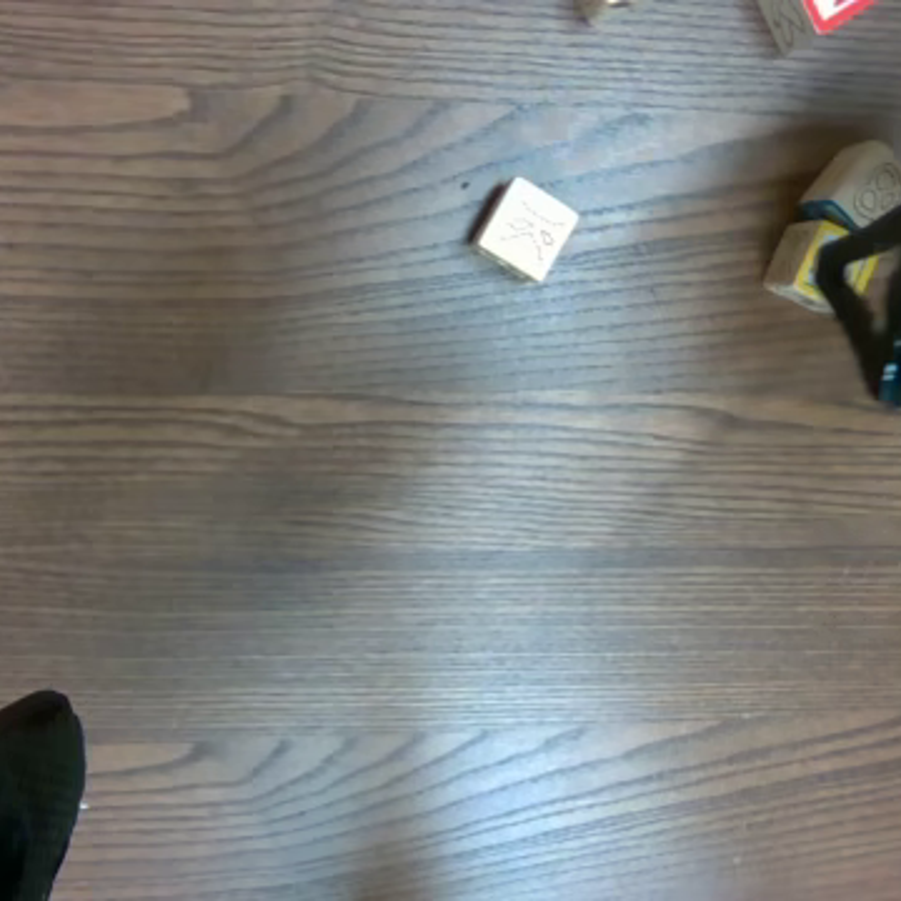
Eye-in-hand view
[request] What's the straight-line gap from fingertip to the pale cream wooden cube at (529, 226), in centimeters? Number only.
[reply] 25.1
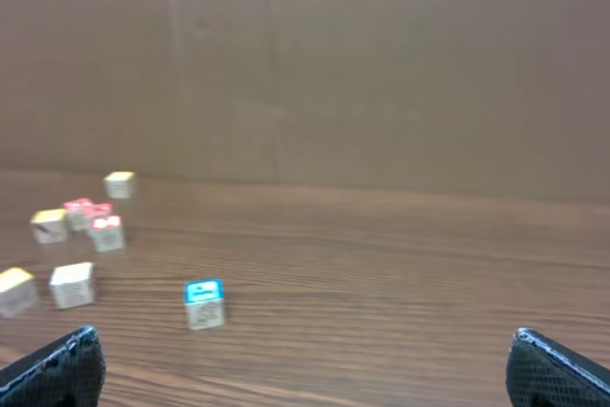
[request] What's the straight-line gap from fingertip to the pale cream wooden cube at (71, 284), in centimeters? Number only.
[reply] 36.7
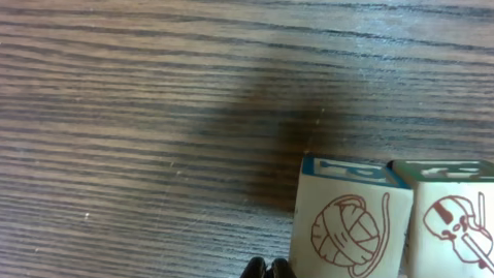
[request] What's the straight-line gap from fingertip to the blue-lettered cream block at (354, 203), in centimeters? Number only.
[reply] 3.3
